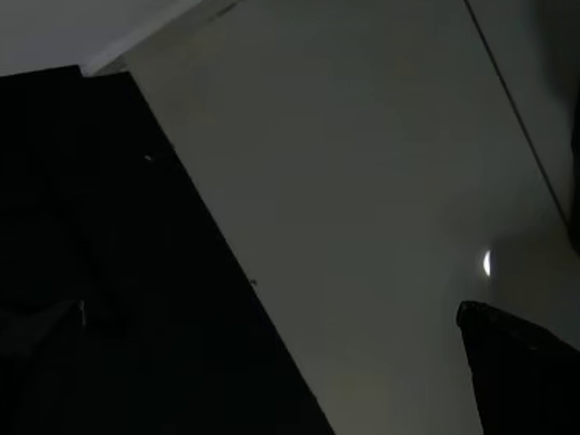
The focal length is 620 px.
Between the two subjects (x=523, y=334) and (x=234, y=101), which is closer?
(x=523, y=334)

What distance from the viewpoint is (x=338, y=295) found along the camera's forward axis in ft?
2.24

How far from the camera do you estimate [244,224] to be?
26.53 inches

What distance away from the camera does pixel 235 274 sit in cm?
69.5

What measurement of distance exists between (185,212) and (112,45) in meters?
0.21

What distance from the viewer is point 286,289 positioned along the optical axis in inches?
27.20

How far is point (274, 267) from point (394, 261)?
0.13m

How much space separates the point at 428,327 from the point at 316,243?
14.9 cm

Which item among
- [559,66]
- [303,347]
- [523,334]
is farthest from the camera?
[303,347]

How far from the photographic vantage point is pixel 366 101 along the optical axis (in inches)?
23.95

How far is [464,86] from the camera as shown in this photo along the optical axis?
0.59 metres

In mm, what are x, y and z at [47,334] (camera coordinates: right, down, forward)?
(-35, 17, 85)

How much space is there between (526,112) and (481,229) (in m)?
0.12

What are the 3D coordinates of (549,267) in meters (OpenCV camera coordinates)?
(0.251, 0.050, 0.633)

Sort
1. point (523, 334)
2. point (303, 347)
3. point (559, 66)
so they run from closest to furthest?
point (523, 334)
point (559, 66)
point (303, 347)

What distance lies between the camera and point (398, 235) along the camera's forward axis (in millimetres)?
648

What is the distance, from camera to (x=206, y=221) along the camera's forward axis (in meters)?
0.68

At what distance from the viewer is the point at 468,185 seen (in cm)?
62.0

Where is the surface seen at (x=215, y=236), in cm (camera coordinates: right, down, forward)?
(-8.3, 2.2, 68.4)

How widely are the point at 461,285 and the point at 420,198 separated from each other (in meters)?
0.10

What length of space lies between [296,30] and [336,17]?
3.8 cm

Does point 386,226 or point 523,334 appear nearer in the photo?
point 523,334
